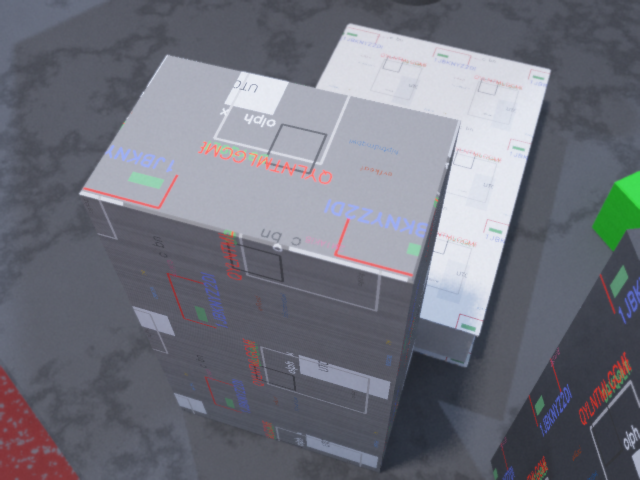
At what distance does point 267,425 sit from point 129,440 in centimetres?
6.8

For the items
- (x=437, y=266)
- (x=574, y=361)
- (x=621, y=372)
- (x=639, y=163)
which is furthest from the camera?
(x=639, y=163)

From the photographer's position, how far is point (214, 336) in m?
0.259

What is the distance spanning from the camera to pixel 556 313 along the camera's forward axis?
1.218ft

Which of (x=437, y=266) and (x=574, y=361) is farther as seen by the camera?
(x=437, y=266)

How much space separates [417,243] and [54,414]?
9.04 inches

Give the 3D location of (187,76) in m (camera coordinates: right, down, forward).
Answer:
(-0.042, -0.051, 0.230)

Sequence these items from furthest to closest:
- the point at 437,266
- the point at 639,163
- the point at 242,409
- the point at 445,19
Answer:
the point at 445,19 > the point at 639,163 > the point at 437,266 > the point at 242,409

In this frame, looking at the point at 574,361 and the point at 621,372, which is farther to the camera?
the point at 574,361

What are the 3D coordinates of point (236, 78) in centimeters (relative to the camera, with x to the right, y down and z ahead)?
(-2.6, -5.1, 22.9)

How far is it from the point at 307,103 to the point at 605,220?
0.227 meters

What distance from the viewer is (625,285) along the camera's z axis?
0.590ft

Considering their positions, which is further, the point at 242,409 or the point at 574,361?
the point at 242,409

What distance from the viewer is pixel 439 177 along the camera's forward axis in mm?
206

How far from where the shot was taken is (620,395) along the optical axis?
0.189m

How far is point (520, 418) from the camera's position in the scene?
0.278 m

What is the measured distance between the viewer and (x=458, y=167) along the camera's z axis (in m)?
0.379

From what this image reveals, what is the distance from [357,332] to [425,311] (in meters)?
0.118

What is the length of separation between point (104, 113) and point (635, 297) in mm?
360

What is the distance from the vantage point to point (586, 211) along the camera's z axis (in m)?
0.406

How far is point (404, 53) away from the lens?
427 mm

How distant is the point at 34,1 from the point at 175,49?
4.60 inches

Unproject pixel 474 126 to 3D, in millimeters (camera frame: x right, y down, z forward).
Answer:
(84, -61, 395)
